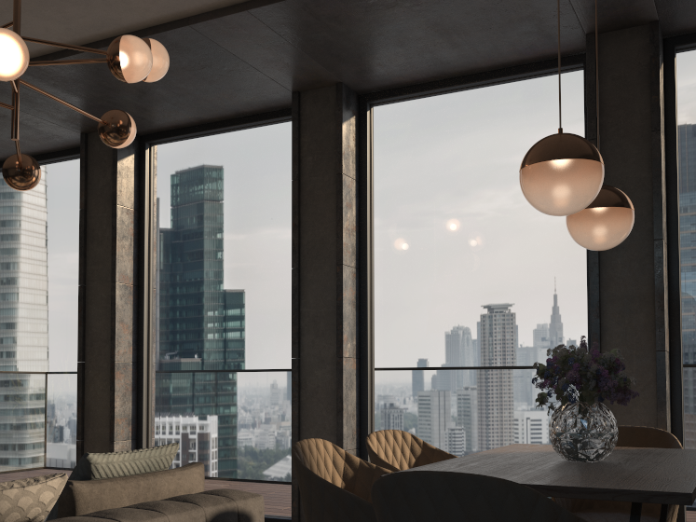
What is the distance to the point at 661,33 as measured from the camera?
16.1 ft

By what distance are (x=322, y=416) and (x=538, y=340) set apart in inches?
56.8

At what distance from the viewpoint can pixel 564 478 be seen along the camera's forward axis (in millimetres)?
2152

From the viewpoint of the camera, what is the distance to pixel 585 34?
16.1ft

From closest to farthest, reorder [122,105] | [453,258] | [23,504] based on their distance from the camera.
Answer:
[23,504] → [453,258] → [122,105]

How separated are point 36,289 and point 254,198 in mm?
2263

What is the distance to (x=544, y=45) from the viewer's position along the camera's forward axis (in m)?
5.04

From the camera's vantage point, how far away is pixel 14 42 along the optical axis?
3.08 m

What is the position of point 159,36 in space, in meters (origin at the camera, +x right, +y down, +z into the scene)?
(-1.08, -1.27, 4.81)

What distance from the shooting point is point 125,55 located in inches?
134

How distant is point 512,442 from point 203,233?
9.10ft

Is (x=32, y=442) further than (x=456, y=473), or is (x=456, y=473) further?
(x=32, y=442)

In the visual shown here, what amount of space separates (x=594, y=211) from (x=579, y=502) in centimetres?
139

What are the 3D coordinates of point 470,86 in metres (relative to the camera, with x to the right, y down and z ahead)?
(0.78, -1.11, 5.48)

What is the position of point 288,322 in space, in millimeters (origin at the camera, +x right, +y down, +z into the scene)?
(-423, 440, 5823)

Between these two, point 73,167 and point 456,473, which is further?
point 73,167

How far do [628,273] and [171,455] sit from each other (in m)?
2.75

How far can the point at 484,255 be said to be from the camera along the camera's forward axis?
528cm

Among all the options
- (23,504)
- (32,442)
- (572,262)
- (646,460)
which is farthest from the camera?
(32,442)

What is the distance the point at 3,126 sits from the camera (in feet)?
20.7

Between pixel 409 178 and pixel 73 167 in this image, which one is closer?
pixel 409 178

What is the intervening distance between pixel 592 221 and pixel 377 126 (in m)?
2.90

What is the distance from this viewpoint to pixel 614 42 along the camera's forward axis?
4.85m
